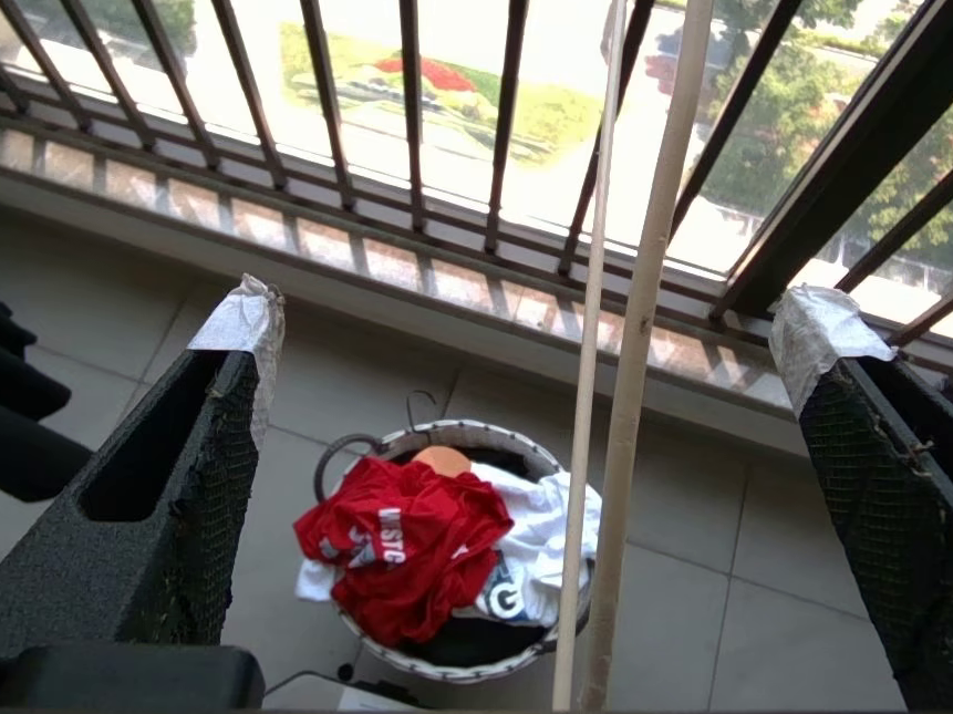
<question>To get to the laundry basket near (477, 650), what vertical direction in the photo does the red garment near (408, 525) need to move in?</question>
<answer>down</answer>
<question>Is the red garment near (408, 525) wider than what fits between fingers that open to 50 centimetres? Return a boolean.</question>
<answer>false</answer>
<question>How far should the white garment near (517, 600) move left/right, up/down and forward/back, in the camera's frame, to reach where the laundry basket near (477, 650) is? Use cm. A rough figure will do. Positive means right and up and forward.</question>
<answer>-5, -7, 1</answer>
